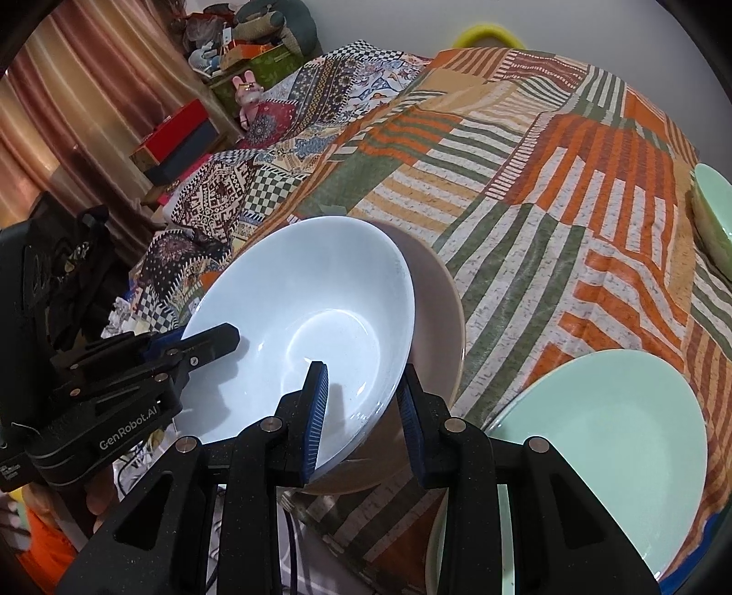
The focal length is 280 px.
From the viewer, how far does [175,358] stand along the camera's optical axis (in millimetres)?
120

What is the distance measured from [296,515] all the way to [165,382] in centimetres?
11.3

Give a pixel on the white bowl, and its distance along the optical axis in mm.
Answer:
[302, 330], 170 mm

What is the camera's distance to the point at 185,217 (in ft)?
1.874

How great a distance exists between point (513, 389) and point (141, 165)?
3.576ft

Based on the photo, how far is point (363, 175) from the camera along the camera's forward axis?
265mm

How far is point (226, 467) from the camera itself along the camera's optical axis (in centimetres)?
6.3

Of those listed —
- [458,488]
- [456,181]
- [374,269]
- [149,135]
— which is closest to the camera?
[458,488]

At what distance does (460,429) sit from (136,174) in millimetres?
1628

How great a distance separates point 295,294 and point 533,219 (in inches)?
7.07

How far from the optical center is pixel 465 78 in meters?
0.414

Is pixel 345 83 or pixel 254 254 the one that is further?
pixel 345 83

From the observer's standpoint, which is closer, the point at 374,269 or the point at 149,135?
the point at 374,269

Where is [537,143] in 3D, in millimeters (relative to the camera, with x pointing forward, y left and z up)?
(216, -188, 169)

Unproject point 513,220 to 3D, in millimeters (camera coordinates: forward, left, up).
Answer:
(187, -119, 64)

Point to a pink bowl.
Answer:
(439,311)

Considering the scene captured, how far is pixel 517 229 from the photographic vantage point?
0.591 ft

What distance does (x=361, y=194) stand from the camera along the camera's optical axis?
25.1cm

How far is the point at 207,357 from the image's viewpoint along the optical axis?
0.143 m
